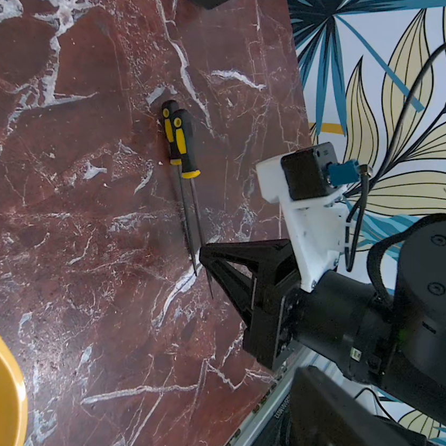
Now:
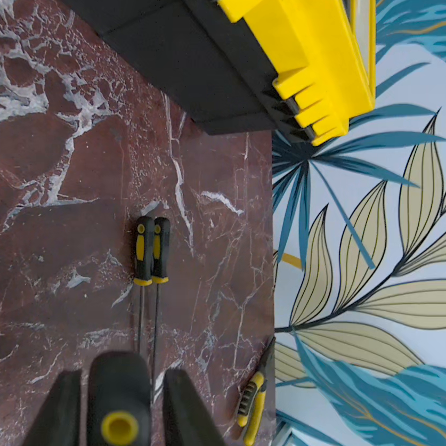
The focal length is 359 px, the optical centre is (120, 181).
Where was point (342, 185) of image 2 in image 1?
[375, 30]
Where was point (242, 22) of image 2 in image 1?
out of view
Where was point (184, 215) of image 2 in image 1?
[195, 98]
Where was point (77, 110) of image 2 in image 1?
[54, 7]
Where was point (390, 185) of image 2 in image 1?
[431, 11]
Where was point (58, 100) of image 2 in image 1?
[32, 1]
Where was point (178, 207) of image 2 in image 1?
[187, 90]
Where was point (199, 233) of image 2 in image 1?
[216, 113]
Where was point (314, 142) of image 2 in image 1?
out of view
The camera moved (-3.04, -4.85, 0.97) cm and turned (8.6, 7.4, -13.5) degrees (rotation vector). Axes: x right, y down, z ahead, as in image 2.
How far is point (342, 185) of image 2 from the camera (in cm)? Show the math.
Match in image 1: (375, 30)
Lens distortion: small, but non-square pixels can throw off triangulation
Depth ≈ 61.8 cm
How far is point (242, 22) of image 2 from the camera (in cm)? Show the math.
Match in image 1: out of view, so can't triangulate
Depth ≈ 24.0 cm
